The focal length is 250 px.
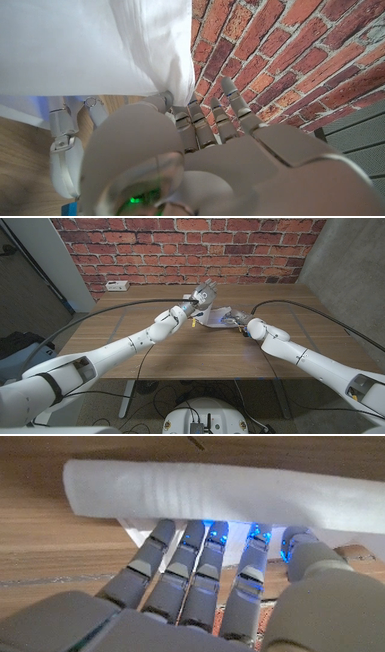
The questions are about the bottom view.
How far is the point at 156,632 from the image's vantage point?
69 millimetres

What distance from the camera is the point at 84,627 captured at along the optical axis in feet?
0.222

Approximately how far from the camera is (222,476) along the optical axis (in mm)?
114

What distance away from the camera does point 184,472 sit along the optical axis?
0.115 metres
